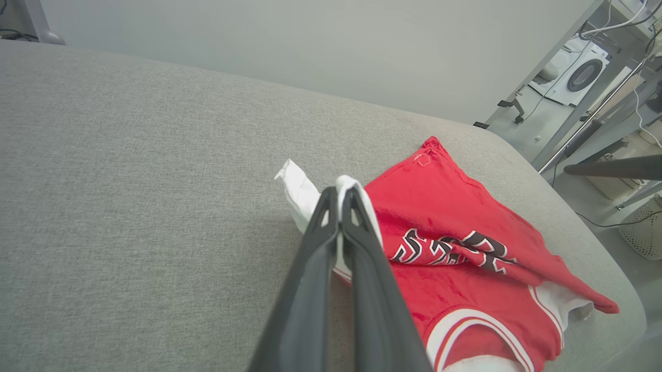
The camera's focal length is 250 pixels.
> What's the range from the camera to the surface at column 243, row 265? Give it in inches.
Roughly 8.0 in from the viewpoint.
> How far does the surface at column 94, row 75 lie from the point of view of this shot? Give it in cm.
28.7 cm from the camera.
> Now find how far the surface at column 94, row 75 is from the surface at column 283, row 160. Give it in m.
It's about 0.248 m.
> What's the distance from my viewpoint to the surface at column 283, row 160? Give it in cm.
Approximately 29.0 cm.
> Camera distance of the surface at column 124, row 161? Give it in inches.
Looks like 8.8 in.
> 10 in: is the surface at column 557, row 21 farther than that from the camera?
yes
